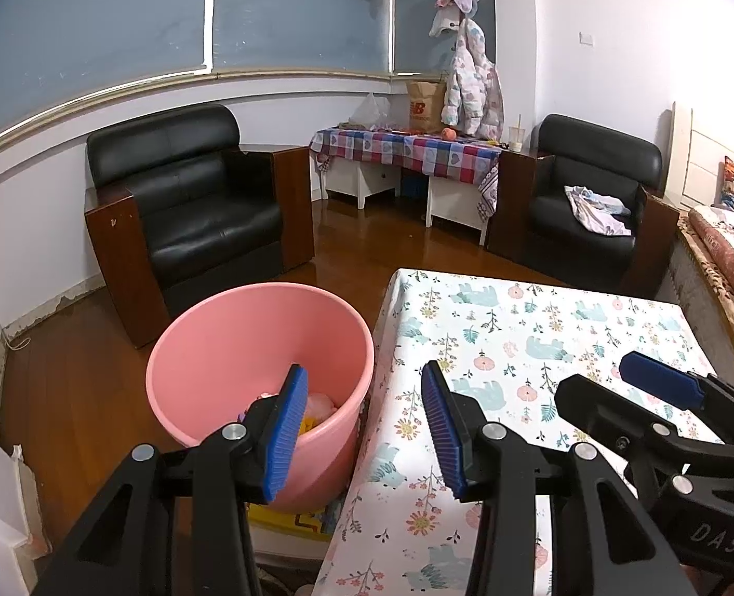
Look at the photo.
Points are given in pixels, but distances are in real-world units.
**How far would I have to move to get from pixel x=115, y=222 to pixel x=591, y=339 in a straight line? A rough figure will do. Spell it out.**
One hundred twenty centimetres.

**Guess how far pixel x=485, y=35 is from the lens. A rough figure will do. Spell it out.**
One hundred fifty-two centimetres.

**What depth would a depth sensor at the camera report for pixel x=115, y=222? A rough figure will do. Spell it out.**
Seventy-six centimetres.

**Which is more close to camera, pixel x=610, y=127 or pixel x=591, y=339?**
Pixel x=591, y=339.

